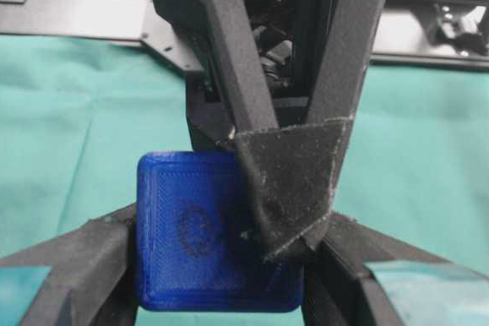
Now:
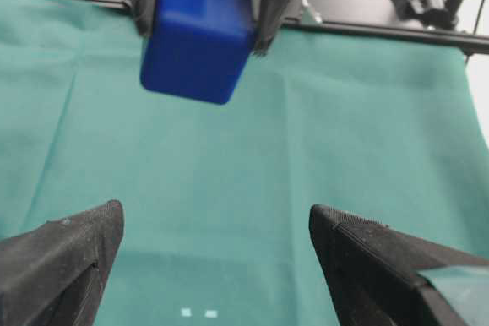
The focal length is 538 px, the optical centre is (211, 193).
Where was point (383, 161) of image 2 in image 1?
[419, 203]
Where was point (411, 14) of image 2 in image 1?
[442, 39]
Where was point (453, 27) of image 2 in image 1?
[488, 51]
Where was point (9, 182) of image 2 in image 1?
[24, 238]
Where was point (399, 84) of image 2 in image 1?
[433, 117]
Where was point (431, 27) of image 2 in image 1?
[464, 52]
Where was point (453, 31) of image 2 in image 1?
[487, 56]
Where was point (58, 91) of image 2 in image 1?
[74, 138]
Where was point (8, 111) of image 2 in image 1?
[22, 160]
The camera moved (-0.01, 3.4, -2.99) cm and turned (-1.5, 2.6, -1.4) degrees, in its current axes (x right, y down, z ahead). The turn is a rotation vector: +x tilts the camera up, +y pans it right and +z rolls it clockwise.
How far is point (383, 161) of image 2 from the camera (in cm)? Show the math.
In image 1: (419, 203)
Lens distortion: small
Corrected for the turn = (419, 203) rotated by (1.5, -2.6, 1.4) degrees = (391, 194)
Shift in y = 194 - 161 = 33 px
Pixels from centre = 194 - 193 = 1 px
Depth = (focal length * move down - pixels from centre * move ahead) / shift = (538 * 3.4 - 1 * (-2.99)) / 33 = (1829.2 - (-2.99)) / 33 = 1832.19 / 33 = 55.5 cm
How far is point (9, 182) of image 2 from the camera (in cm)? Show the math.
In image 1: (24, 238)
Lens distortion: small
Corrected for the turn = (24, 238) rotated by (1.5, -2.6, 1.4) degrees = (-4, 220)
Shift in y = 220 - 182 = 38 px
Pixels from centre = 220 - 193 = 27 px
Depth = (focal length * move down - pixels from centre * move ahead) / shift = (538 * 3.4 - 27 * (-2.99)) / 38 = (1829.2 - (-80.73)) / 38 = 1909.93 / 38 = 50.3 cm
